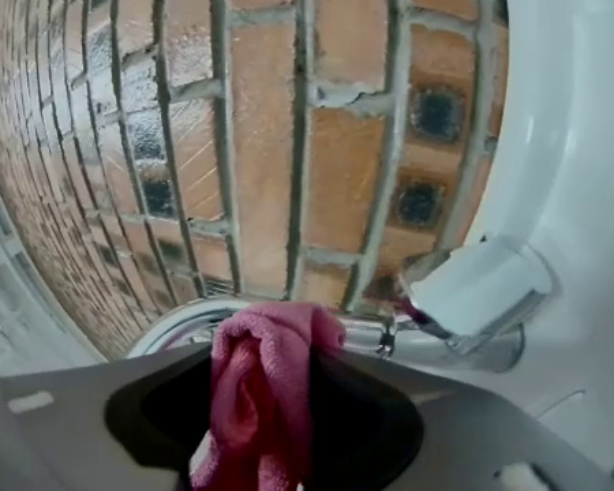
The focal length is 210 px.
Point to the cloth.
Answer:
[259,428]

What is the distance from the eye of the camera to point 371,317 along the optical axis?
130 millimetres

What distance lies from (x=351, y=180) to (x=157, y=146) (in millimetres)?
179

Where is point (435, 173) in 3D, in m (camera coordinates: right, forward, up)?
(0.093, 0.137, 0.050)

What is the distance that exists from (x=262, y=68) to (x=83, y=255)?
0.507 metres

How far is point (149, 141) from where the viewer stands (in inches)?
5.87

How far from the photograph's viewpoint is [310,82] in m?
0.118

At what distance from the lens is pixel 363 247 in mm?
177

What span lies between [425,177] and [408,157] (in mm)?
19

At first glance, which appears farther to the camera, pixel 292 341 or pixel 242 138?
pixel 242 138

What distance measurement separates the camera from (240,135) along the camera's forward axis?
0.465ft

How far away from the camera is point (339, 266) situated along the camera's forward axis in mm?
191

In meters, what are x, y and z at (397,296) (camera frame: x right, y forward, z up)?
(0.090, 0.198, -0.049)

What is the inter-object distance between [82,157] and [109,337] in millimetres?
864

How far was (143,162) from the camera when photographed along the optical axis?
16.2 centimetres

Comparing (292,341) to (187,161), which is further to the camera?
(187,161)

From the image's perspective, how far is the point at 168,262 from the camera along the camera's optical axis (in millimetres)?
233

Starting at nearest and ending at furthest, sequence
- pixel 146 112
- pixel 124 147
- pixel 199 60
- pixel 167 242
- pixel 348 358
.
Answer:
1. pixel 348 358
2. pixel 199 60
3. pixel 146 112
4. pixel 124 147
5. pixel 167 242
